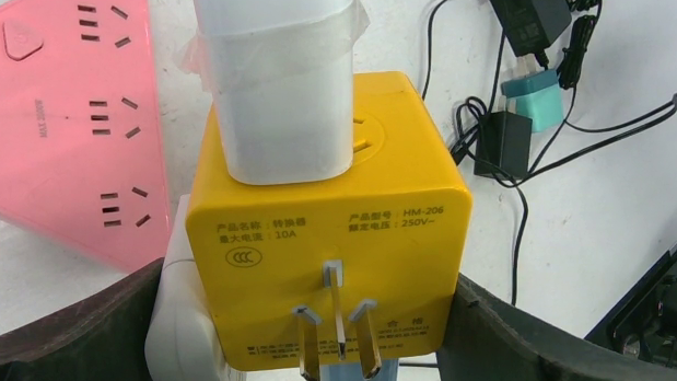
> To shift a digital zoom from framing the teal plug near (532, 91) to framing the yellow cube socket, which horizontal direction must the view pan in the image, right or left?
Left
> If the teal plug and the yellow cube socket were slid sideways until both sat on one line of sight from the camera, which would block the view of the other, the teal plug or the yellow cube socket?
The yellow cube socket
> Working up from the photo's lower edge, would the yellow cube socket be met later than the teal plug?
No
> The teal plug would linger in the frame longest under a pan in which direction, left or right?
Right
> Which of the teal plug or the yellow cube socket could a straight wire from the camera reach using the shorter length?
The yellow cube socket
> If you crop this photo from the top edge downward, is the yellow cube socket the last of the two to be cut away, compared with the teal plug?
Yes
